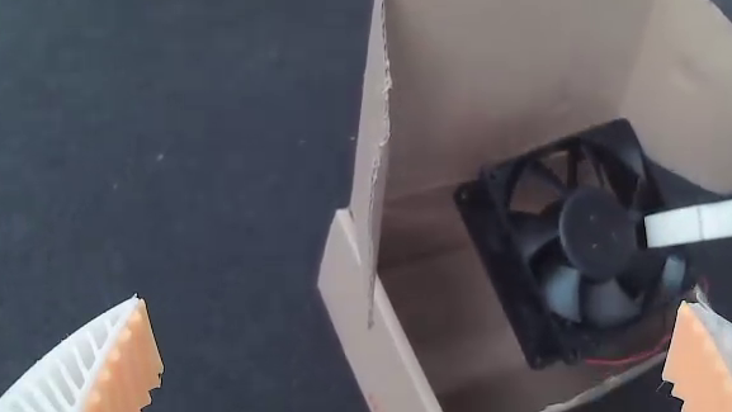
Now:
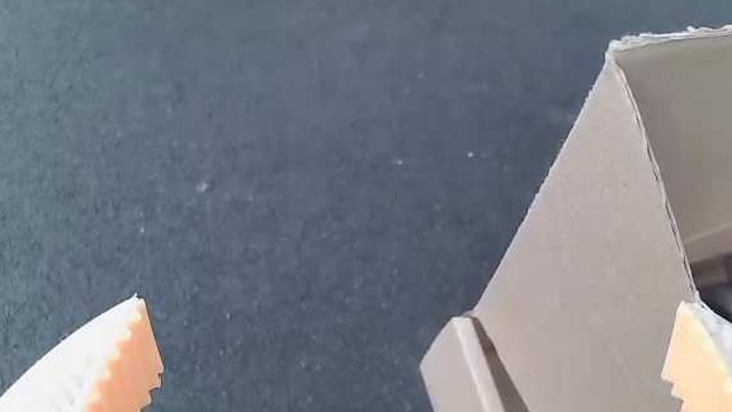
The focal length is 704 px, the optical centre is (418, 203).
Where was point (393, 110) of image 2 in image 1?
[297, 109]
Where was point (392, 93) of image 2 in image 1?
[296, 97]
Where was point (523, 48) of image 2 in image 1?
hidden
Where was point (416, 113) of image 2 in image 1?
[313, 110]
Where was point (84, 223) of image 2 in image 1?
[70, 183]
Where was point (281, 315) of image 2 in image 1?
[216, 245]
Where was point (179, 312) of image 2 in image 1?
[142, 243]
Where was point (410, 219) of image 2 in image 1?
[309, 182]
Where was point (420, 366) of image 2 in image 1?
[318, 282]
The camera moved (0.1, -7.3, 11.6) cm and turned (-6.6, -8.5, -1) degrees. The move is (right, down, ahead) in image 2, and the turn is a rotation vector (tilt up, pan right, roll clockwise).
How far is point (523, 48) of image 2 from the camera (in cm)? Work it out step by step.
In image 1: hidden, so can't triangulate
Depth by eye ≈ 38.0 cm
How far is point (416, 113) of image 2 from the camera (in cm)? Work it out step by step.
In image 1: (313, 110)
Lens distortion: small
Corrected for the turn = (313, 110) rotated by (6.6, 8.5, 1) degrees = (420, 26)
Shift in y = 26 - 113 = -87 px
Pixels from centre = 26 - 203 = -177 px
Depth = (focal length * move down - pixels from centre * move ahead) / shift = (704 * (-7.3) - (-177) * 11.6) / (-87) = (-5139.2 - (-2053.2)) / (-87) = -3086 / (-87) = 35.5 cm
